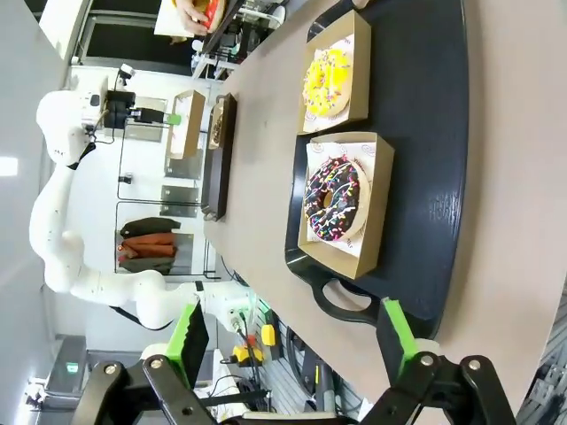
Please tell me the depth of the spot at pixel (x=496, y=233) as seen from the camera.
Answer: Somewhere near 8 inches.
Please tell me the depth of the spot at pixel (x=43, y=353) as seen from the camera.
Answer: Somewhere near 122 inches.
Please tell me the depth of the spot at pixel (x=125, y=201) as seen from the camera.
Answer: Somewhere near 155 inches.
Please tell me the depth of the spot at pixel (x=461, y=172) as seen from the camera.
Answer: Somewhere near 9 inches.
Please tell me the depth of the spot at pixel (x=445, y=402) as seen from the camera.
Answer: Somewhere near 3 inches.
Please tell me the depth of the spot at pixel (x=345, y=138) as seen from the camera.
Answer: Somewhere near 13 inches.
